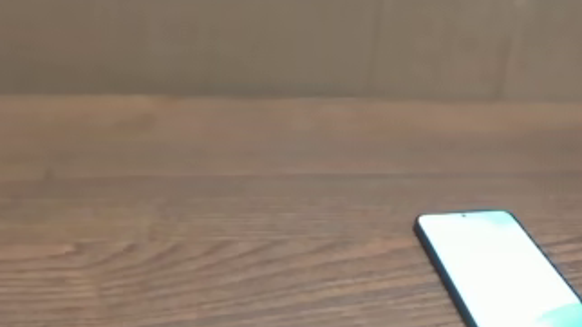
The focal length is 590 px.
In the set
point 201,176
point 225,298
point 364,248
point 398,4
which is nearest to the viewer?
point 225,298

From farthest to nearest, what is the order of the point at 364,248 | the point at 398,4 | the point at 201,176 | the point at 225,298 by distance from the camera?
1. the point at 398,4
2. the point at 201,176
3. the point at 364,248
4. the point at 225,298

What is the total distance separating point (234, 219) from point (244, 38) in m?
0.240

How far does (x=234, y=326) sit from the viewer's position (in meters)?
0.330

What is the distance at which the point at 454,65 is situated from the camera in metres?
0.623

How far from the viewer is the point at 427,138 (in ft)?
1.804

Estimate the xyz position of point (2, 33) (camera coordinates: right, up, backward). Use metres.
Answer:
(-0.280, 0.126, -0.574)

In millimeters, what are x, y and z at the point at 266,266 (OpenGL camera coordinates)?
(-16, -66, -377)

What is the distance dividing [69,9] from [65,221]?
25.3cm

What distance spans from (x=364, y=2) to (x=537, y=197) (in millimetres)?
253

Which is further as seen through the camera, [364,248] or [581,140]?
[581,140]

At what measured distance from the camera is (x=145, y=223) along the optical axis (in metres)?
0.411

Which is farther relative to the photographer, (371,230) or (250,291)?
(371,230)

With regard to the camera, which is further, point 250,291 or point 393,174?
point 393,174

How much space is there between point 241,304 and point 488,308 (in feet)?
0.475

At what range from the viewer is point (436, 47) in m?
0.612

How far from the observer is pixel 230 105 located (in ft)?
1.932

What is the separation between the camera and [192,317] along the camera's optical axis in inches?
13.22

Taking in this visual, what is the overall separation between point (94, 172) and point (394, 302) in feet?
0.848

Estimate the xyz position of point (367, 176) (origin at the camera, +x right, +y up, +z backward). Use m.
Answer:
(0.063, -0.010, -0.483)

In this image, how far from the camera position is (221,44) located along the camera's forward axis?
59.4 centimetres

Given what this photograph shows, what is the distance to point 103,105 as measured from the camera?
0.574m

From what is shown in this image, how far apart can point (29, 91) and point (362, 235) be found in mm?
392
